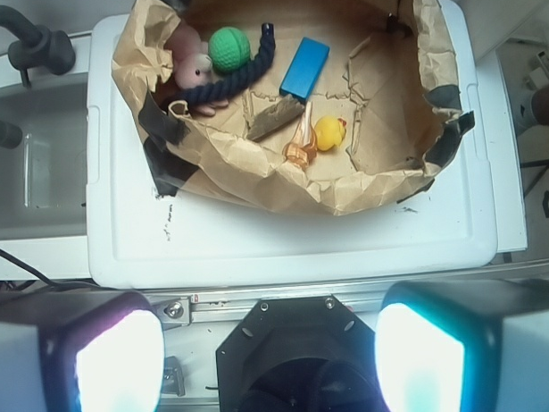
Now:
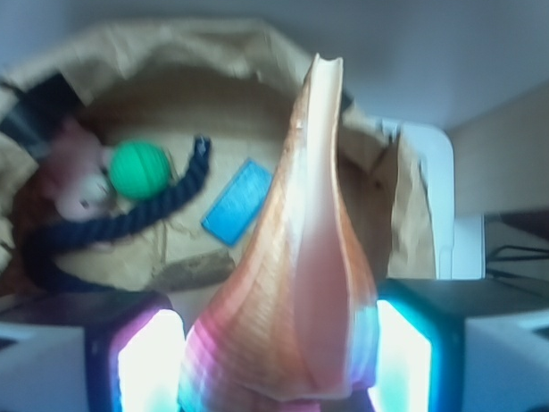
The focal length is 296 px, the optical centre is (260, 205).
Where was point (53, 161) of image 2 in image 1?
[175, 43]
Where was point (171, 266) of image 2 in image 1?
[259, 116]
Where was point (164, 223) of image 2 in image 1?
[249, 91]
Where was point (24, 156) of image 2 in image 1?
[172, 13]
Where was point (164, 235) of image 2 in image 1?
[250, 99]
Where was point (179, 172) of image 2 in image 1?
[254, 55]
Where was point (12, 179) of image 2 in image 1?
[164, 30]
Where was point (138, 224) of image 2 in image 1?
[233, 89]
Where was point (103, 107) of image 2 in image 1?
[197, 13]
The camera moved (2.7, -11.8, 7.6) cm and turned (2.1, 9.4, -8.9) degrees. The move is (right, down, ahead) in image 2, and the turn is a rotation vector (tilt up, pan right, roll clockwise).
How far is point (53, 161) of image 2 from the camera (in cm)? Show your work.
Same point in image 1: (175, 43)
Lens distortion: too large to triangulate
Estimated depth ≈ 16.2 cm
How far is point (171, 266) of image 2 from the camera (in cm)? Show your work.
Same point in image 1: (259, 116)
Lens distortion: small
With the camera's turn undone = (259, 116) rotated by (-2.1, -9.4, 8.9) degrees = (223, 124)
Disparity in y = 124 - 266 = -142 px
Pixels from centre = 124 - 205 = -81 px
Depth = (focal length × move down - pixels from centre × move ahead) / disparity = (296 × (-11.8) - (-81) × 7.6) / (-142) = (-3492.8 - (-615.6)) / (-142) = -2877.2 / (-142) = 20.3 cm
